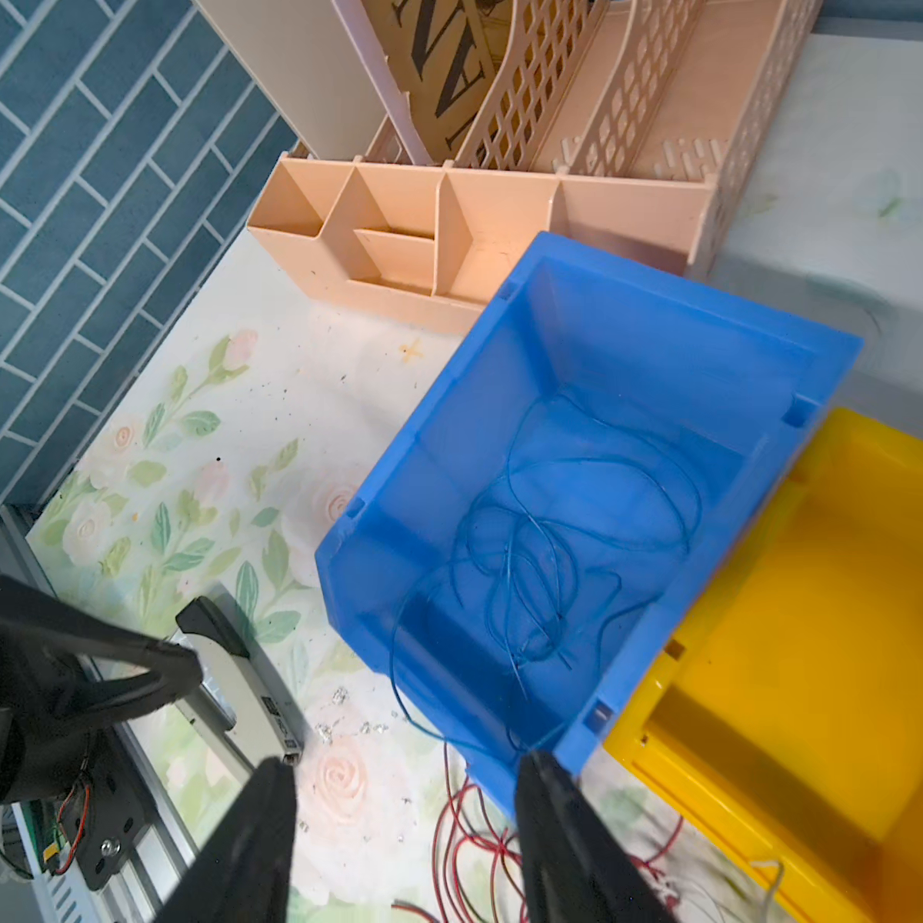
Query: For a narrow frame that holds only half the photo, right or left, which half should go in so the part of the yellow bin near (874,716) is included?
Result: right
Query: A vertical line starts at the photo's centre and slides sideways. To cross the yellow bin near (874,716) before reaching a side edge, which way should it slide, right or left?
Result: right
